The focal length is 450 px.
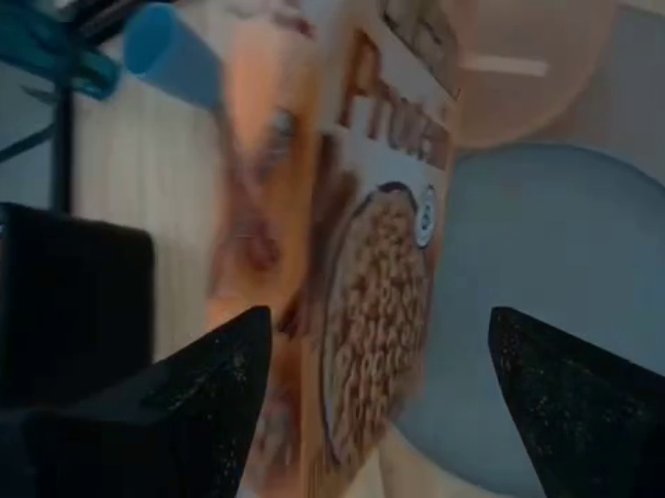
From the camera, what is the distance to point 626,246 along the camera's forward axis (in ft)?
1.025

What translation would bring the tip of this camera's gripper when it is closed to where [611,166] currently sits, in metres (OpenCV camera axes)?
(0.191, -0.081, 0.212)

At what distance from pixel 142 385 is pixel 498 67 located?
0.359 meters

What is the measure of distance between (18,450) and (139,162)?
23.26 inches

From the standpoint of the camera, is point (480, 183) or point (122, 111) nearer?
point (480, 183)

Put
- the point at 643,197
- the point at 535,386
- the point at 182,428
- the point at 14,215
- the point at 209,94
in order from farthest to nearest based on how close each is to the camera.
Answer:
the point at 209,94 → the point at 14,215 → the point at 643,197 → the point at 535,386 → the point at 182,428

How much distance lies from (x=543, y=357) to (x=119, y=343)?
1.555ft

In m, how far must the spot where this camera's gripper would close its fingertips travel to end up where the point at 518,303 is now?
0.267

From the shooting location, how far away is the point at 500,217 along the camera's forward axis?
1.166 feet

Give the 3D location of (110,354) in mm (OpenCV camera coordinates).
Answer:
(-225, 107, 459)

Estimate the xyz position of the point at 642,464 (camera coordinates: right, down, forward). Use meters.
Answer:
(0.042, 0.029, 0.058)

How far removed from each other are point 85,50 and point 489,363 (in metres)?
0.598

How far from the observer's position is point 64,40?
21.72 inches

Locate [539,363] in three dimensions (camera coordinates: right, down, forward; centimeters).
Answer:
(3.9, 2.1, 8.2)

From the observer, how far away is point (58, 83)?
1.943 ft

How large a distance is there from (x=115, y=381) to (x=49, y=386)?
2.61 inches

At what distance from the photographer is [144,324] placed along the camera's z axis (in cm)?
50.2

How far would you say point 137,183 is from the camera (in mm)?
565

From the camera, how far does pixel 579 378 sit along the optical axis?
7.1 centimetres

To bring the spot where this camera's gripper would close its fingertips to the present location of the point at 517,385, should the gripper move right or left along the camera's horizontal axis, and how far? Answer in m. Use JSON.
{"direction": "right", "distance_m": 0.024}

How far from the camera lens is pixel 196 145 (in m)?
0.531

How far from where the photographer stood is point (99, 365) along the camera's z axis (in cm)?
44.6

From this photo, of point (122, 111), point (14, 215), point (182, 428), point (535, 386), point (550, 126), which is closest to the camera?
point (182, 428)

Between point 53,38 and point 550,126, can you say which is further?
point 53,38

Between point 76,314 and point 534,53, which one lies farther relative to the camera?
point 76,314

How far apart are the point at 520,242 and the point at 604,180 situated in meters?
0.075

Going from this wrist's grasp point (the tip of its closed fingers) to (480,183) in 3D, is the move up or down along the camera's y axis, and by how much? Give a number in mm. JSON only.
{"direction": "up", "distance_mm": 74}
